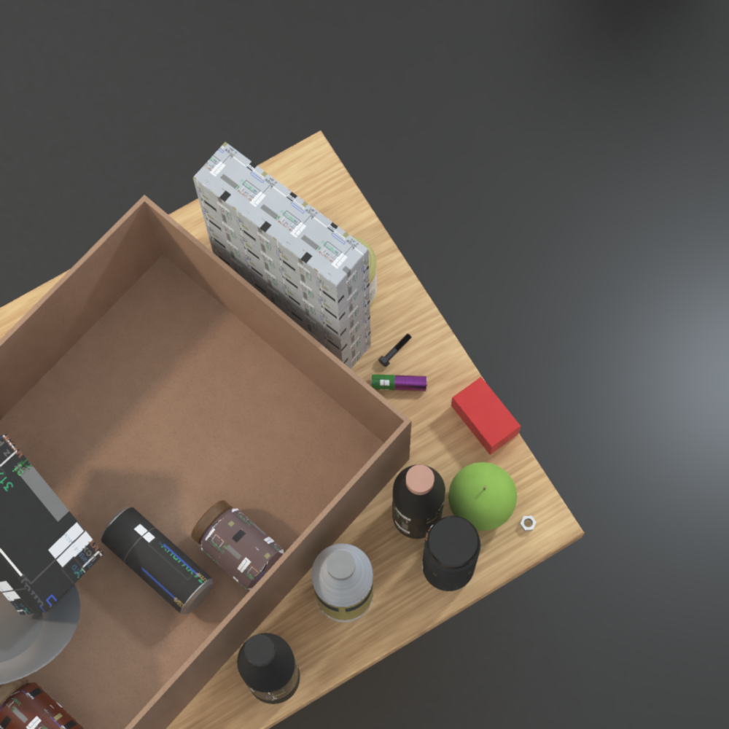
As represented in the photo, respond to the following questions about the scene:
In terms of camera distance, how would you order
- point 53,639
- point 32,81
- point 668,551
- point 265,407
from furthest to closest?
point 32,81, point 668,551, point 265,407, point 53,639

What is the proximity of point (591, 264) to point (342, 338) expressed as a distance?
109.1cm

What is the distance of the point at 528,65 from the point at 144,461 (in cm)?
132.0

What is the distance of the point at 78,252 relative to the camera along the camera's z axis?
9.520 feet

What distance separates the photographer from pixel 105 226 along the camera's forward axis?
291.6 centimetres

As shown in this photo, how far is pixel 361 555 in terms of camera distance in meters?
1.82

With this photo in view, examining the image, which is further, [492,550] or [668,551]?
[668,551]

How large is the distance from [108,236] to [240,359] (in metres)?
0.23

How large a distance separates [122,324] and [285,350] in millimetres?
208

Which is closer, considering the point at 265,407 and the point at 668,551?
the point at 265,407

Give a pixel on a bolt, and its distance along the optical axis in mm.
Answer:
[394,351], 2017 mm

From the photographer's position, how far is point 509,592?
2.72 meters

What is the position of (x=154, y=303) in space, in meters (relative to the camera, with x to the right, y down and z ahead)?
(-0.255, -0.074, 2.046)

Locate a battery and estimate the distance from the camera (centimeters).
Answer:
(399, 383), 199.7 centimeters

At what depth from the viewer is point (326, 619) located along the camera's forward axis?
6.341 ft

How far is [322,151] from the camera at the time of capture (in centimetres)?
210.7

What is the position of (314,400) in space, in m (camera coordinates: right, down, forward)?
(-0.059, 0.043, 2.007)

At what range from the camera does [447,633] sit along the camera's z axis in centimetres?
270.0

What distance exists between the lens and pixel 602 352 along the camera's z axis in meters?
2.84
